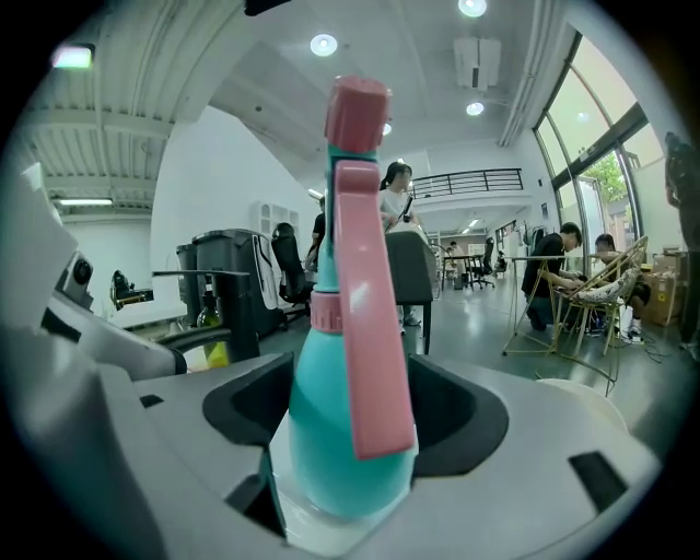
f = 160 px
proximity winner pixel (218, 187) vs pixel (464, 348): Pixel (464, 348).
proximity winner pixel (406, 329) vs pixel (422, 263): Pixel (422, 263).
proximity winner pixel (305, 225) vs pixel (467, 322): Pixel (467, 322).
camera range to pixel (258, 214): 2.5 metres.
